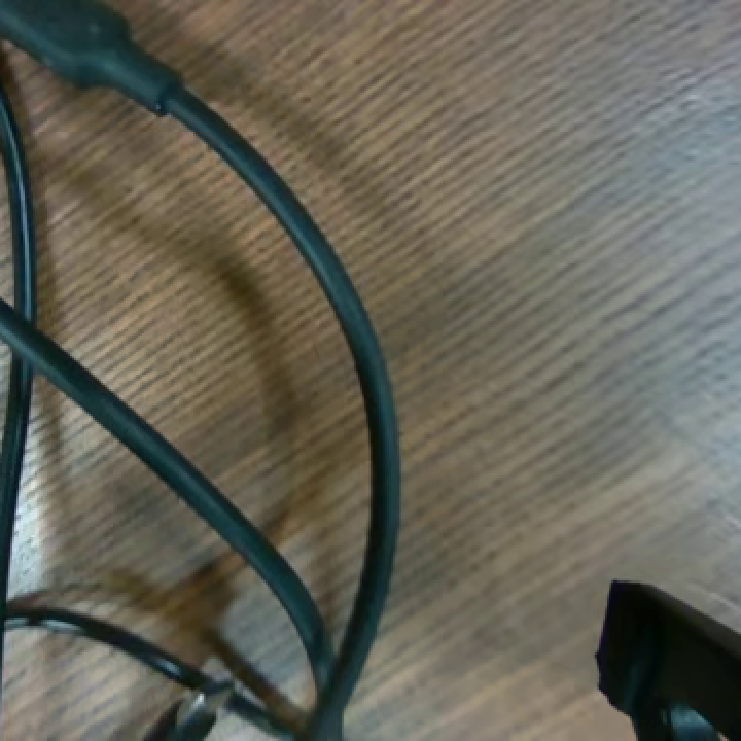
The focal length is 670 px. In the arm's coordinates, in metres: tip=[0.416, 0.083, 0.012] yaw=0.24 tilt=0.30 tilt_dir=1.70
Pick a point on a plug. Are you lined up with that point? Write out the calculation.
Plug: pixel (71, 31)
Spot straight below the gripper: (300, 566)
Offset right in the image: about -0.033 m
Offset up in the image: about 0.082 m
Image right, in the arm's axes = (cos(yaw), sin(yaw)) = (cos(0.24), sin(0.24)) = (0.971, 0.238)
Image up, in the arm's axes = (-sin(yaw), cos(yaw)) = (-0.238, 0.971)
Move = offset right * image right + offset up * image up = -0.033 * (0.971, 0.238) + 0.082 * (-0.238, 0.971) = (-0.052, 0.072) m
New position = tip + move = (0.416, 0.083) + (-0.052, 0.072) = (0.364, 0.155) m
Distance to move = sqrt((-0.052)^2 + 0.072^2) = 0.089 m
Lined up (within 0.02 m)? 0.089 >= 0.02, so no
